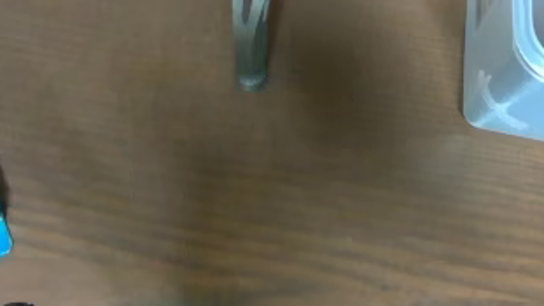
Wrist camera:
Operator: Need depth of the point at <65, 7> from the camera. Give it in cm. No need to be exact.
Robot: 30
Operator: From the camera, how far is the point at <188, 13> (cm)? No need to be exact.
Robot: 30
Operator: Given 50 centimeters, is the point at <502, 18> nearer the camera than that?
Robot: yes
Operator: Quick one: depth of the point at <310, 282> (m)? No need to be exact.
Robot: 0.27
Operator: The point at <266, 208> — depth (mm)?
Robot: 277
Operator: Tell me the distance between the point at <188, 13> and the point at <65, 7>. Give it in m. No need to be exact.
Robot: 0.06
